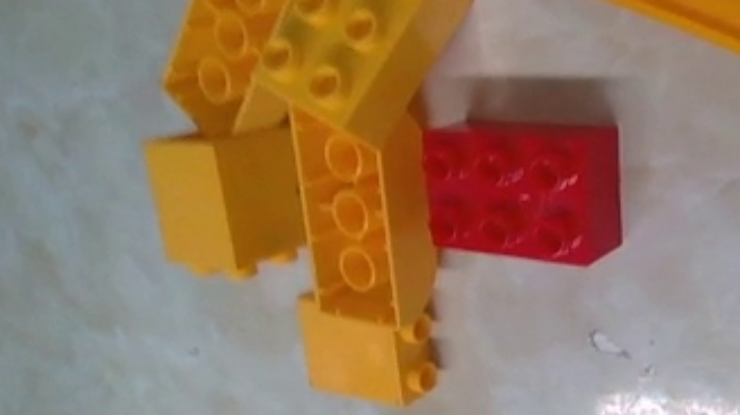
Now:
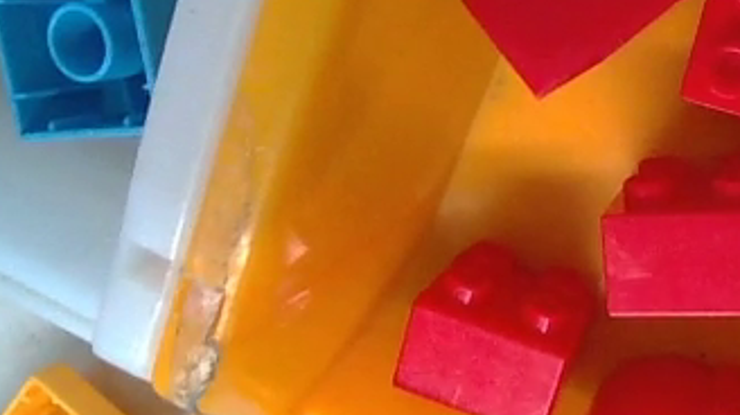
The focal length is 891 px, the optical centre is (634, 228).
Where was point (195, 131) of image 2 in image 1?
out of view
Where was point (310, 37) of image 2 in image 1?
out of view
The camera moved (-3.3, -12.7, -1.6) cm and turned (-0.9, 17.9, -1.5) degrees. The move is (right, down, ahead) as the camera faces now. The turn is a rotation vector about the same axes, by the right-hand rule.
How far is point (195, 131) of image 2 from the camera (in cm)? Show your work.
Same point in image 1: out of view, so can't triangulate
Estimated depth ≈ 11.6 cm
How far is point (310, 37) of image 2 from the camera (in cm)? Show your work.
Same point in image 1: out of view, so can't triangulate
Estimated depth ≈ 11.0 cm
